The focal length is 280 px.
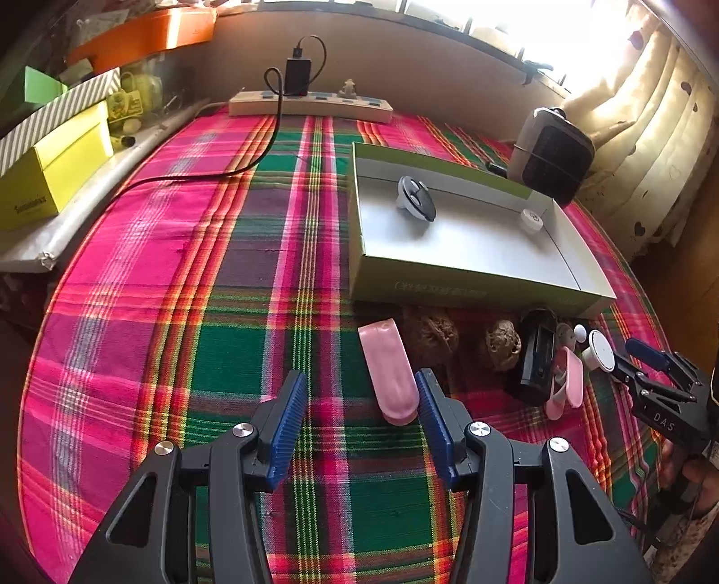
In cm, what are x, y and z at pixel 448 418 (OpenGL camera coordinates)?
(2.9, -3.7, -8.2)

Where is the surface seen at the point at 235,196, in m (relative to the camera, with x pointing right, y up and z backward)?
(-0.101, 0.088, -0.197)

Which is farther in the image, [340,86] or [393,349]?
[340,86]

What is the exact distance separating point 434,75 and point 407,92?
0.072m

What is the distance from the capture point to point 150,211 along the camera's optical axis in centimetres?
17.2

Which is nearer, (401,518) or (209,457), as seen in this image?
(209,457)

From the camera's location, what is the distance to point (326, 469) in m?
0.106

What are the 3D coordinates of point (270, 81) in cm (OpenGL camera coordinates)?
(-17.8, 44.7, -39.7)

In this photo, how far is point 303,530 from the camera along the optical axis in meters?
0.087

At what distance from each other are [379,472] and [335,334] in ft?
0.241

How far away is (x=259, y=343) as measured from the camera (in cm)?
13.4

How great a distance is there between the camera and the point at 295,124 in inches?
12.31

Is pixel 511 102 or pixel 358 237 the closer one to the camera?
pixel 358 237

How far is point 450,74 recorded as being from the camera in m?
0.400

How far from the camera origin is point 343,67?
1.295ft

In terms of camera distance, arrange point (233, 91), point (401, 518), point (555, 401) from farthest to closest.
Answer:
1. point (233, 91)
2. point (555, 401)
3. point (401, 518)

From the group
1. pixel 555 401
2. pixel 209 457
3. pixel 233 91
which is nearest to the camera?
pixel 209 457

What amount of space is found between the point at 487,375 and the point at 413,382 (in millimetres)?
62

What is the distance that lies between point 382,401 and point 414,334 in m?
0.040

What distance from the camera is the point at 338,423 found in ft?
0.390

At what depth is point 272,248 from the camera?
17.1cm

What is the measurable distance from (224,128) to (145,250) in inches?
9.52

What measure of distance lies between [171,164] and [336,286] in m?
0.236
